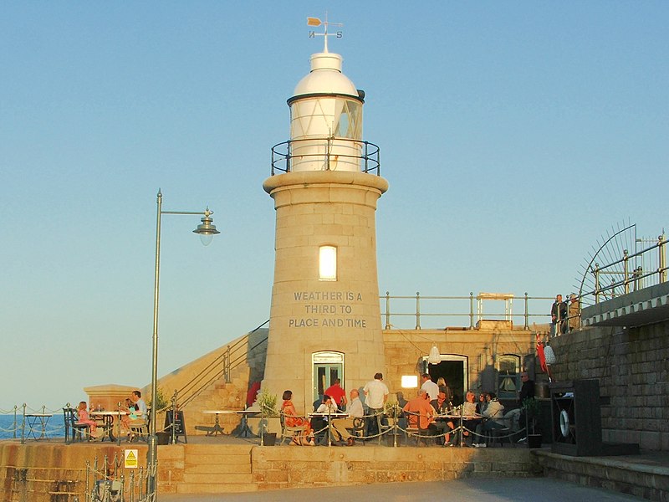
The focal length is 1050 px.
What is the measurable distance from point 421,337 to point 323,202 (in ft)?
15.9

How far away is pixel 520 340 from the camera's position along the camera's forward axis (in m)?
27.8

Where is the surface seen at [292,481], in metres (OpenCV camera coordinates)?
(-0.81, 4.43, 20.16)

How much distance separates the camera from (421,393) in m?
21.9

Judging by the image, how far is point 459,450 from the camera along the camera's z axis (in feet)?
66.6

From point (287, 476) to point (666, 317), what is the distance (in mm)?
7645

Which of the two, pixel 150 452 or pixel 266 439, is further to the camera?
pixel 266 439

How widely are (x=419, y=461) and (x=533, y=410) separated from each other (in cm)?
299

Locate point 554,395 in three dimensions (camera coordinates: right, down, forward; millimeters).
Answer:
(4109, 2700, 19641)

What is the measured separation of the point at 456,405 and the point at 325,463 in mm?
8226

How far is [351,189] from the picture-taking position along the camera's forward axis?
83.8 ft

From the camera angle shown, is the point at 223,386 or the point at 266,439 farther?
the point at 223,386

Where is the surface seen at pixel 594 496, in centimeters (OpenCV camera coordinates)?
(401, 378, 1614)

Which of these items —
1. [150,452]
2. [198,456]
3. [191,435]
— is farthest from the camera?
[191,435]

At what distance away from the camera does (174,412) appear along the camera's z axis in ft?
69.9

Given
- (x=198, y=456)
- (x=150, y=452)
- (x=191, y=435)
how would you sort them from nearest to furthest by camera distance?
(x=150, y=452)
(x=198, y=456)
(x=191, y=435)

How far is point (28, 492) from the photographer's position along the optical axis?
21.2m

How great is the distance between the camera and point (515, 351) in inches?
1089

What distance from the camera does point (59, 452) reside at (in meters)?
20.7

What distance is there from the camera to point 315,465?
20.2 meters

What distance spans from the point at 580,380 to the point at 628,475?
264cm

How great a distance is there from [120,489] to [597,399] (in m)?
8.52

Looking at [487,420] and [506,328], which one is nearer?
[487,420]
